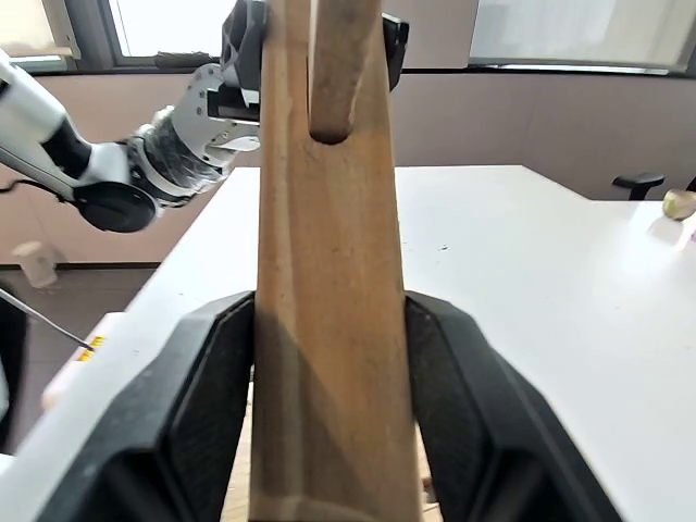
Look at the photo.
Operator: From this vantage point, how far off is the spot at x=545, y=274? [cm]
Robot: Estimated at 43.0 centimeters.
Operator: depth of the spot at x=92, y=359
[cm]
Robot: Looks like 30.9 centimeters.
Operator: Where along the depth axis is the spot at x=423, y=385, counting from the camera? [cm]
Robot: It's roughly 7.7 centimeters from the lens.
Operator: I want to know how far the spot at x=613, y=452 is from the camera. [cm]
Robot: About 23.2 centimeters from the camera.
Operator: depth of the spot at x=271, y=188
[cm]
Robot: It's about 9.8 centimeters away.
